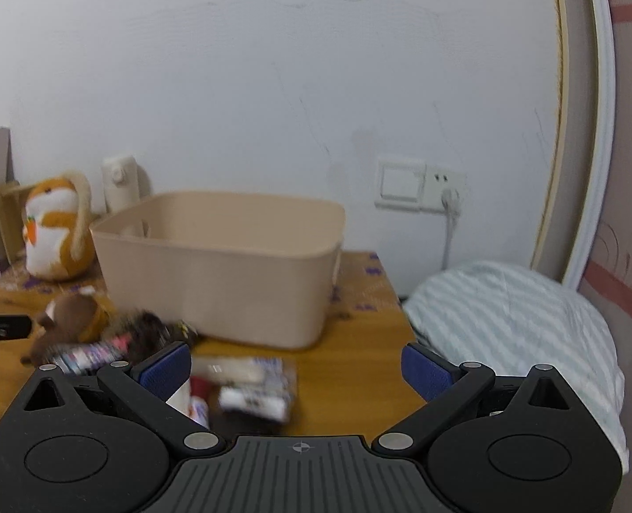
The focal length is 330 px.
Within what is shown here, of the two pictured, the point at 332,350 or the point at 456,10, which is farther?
the point at 456,10

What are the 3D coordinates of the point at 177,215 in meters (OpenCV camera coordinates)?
(-0.224, -0.069, 0.500)

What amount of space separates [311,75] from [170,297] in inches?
16.19

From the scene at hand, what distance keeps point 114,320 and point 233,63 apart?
1.433ft

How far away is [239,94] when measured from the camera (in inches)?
19.56

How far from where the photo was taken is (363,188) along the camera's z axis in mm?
575

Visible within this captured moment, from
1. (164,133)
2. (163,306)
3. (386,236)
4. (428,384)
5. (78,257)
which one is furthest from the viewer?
(386,236)

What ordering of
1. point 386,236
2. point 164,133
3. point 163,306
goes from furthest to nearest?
point 386,236 → point 164,133 → point 163,306

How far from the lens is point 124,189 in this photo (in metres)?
0.48

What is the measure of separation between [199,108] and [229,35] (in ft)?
0.46

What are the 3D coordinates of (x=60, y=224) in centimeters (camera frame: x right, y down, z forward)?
(-39.0, -5.4, 39.3)

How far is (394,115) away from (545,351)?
0.43 m

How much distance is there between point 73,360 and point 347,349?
0.28m

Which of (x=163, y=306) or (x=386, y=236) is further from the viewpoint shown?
(x=386, y=236)

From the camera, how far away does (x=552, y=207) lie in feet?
1.91

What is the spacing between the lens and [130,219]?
0.42 metres

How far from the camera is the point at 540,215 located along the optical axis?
60.7 cm

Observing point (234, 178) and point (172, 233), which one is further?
point (234, 178)

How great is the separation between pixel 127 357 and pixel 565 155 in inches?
31.69

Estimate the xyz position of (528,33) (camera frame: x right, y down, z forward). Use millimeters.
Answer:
(433, -452, 445)

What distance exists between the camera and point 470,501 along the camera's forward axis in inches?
1.47

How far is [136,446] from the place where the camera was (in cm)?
4.8

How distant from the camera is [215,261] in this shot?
29.2cm
